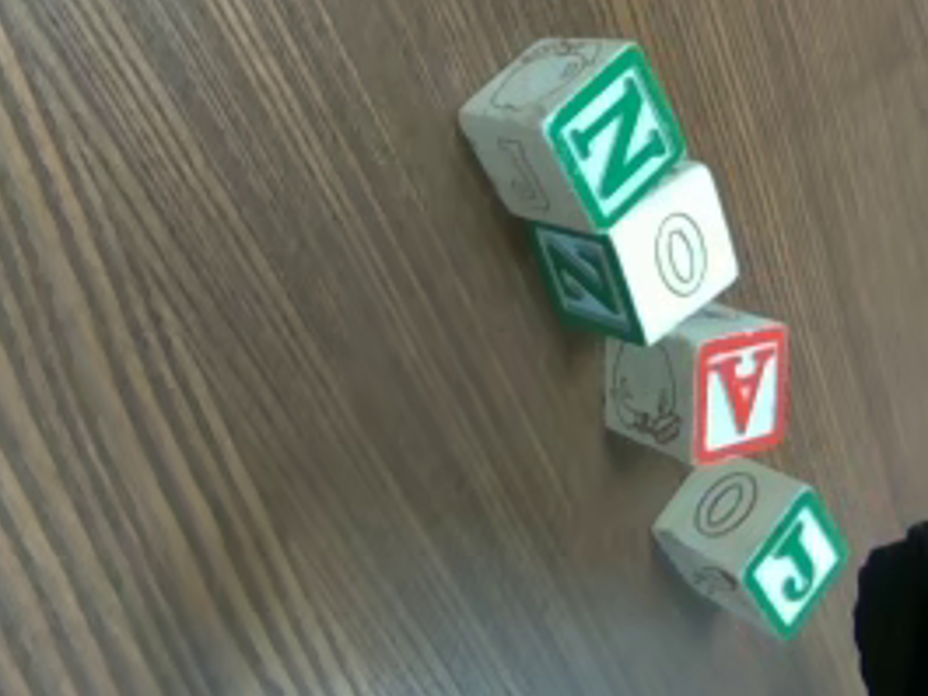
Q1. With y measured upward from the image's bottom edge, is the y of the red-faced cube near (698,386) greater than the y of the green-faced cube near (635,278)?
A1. no

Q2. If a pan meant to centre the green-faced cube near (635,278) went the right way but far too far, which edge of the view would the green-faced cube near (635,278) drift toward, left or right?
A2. left

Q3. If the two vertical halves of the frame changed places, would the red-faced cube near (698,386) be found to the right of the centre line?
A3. no

